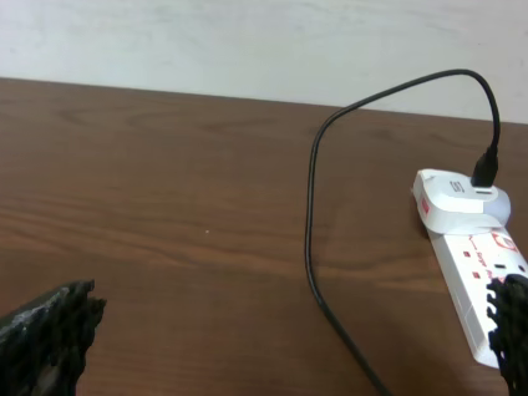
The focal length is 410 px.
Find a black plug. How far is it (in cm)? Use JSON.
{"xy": [486, 166], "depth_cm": 33.7}
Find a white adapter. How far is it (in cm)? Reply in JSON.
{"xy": [465, 211], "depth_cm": 32.2}
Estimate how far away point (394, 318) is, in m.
0.29
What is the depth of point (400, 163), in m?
0.47
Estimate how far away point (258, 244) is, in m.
0.34
